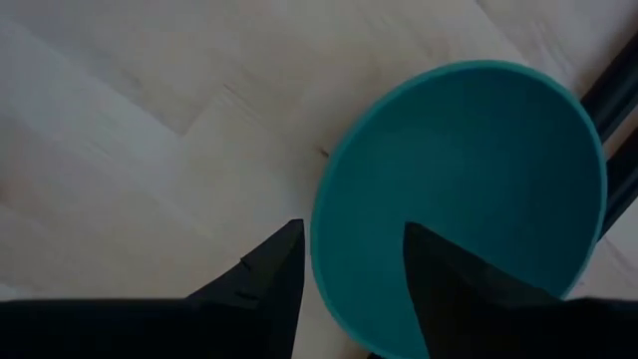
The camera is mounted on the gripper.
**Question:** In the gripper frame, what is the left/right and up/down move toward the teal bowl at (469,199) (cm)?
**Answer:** right by 8.4, down by 2.8

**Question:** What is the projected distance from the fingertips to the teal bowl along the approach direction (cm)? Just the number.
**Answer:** 9.4

